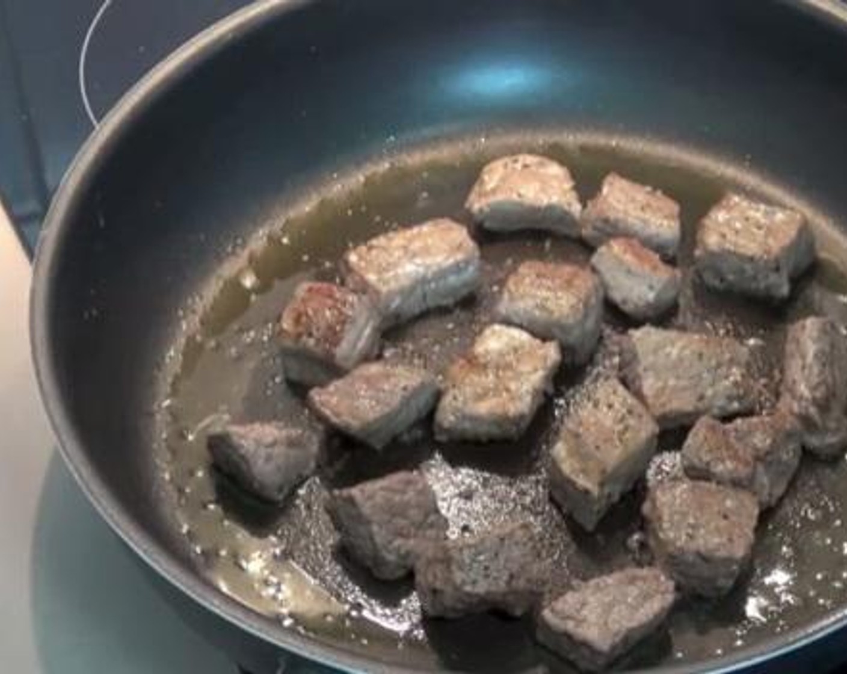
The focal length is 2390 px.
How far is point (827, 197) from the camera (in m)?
0.73
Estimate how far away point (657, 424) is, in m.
0.66
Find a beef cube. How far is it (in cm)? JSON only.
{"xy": [600, 450], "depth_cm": 63.5}
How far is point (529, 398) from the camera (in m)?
0.66
